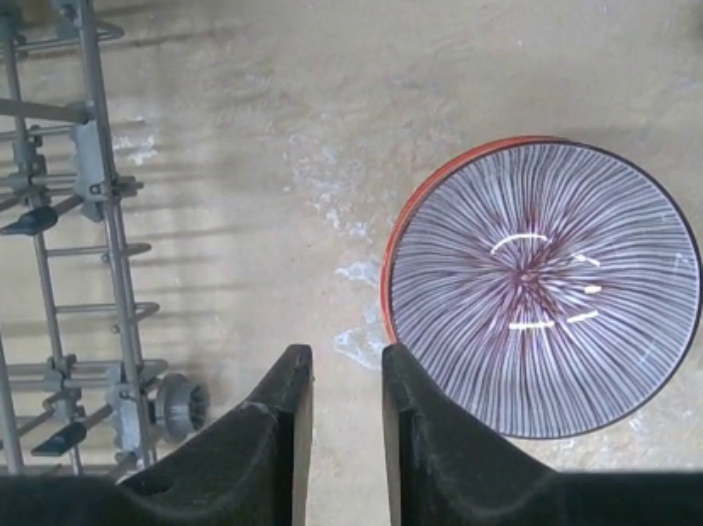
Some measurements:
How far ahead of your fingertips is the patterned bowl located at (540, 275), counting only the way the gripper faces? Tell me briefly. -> I'd say 4.0 inches.
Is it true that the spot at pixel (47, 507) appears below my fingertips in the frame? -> Yes.
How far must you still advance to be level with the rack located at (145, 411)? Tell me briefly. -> 2.3 inches from the fingertips.
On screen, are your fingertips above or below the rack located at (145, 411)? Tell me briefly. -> The fingertips appear above the rack located at (145, 411) in the image.
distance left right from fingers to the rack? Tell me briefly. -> It comes to 3.5 inches to the left.
